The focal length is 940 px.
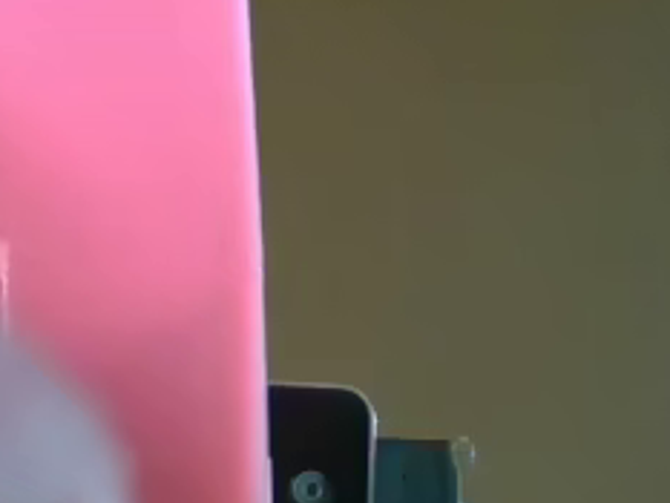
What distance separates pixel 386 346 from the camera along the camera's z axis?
784mm

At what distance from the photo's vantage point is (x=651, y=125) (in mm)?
743

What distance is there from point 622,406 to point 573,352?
5.7cm

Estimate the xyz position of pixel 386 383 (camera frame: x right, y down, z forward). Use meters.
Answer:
(0.041, 0.110, 0.789)

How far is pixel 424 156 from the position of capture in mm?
770

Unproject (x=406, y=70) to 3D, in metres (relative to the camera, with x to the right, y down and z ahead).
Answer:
(0.057, -0.148, 0.769)

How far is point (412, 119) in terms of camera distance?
0.770 metres

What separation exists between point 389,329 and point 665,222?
9.12 inches

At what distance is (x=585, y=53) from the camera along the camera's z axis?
0.747 meters

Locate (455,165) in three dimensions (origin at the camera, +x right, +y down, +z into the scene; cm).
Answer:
(9.6, -7.0, 76.7)

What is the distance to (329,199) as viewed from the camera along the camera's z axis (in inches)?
30.87

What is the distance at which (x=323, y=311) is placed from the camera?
0.790 meters

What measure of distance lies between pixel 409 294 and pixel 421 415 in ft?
0.332

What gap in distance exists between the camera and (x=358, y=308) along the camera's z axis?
785mm

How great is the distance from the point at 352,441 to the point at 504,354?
23.23 inches

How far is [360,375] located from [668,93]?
33.0cm

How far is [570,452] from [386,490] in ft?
1.984

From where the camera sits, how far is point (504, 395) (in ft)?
2.533
